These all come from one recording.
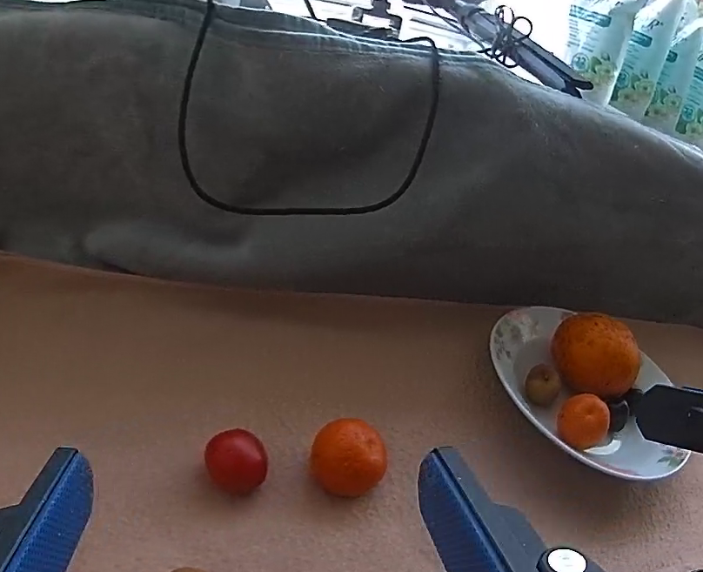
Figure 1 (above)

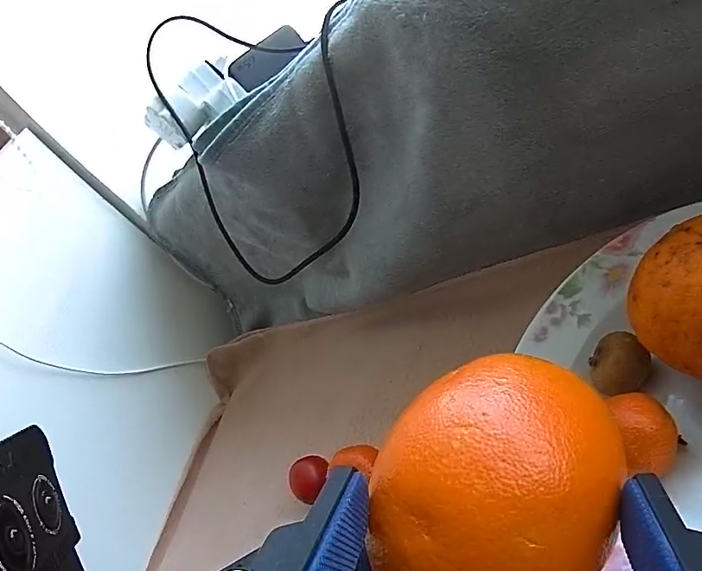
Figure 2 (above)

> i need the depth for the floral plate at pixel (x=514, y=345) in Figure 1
386 mm.
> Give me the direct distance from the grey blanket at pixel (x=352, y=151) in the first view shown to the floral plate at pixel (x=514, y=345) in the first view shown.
183 mm.
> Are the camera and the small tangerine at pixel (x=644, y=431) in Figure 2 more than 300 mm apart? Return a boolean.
False
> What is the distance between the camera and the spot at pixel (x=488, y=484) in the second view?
100 mm.
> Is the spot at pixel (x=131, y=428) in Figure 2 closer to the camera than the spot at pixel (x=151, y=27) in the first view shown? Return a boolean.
False
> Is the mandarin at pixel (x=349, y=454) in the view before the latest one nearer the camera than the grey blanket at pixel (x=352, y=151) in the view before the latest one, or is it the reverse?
The mandarin.
